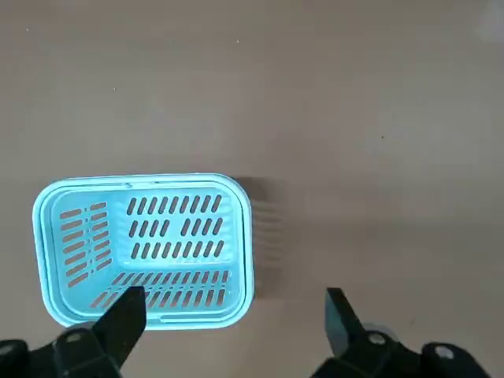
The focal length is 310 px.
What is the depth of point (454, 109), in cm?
58.9
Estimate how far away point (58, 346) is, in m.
0.093
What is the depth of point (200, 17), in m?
0.579
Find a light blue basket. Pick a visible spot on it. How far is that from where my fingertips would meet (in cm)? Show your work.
Where the fingertips would meet: at (237, 292), depth ≈ 15.6 cm
Light blue basket: at (170, 234), depth ≈ 62.9 cm
Forward = object depth - fingertip depth = 62.9 - 15.6 = 47.3 cm
Right of the fingertips ≈ -16.2 cm
Down from the fingertips ≈ 3.4 cm
Straight-line distance = sqrt(forward^2 + right^2 + down^2) = sqrt(47.3^2 + (-16.2)^2 + 3.4^2) = 50.1 cm
